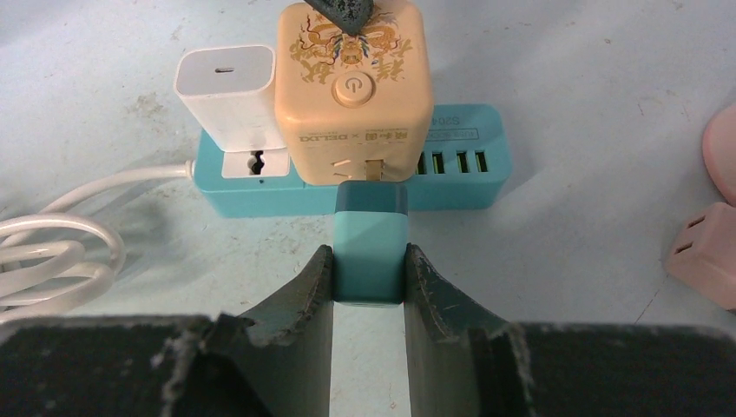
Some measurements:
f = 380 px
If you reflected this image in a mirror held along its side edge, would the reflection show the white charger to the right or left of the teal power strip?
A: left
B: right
B
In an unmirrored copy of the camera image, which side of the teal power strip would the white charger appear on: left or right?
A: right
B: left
B
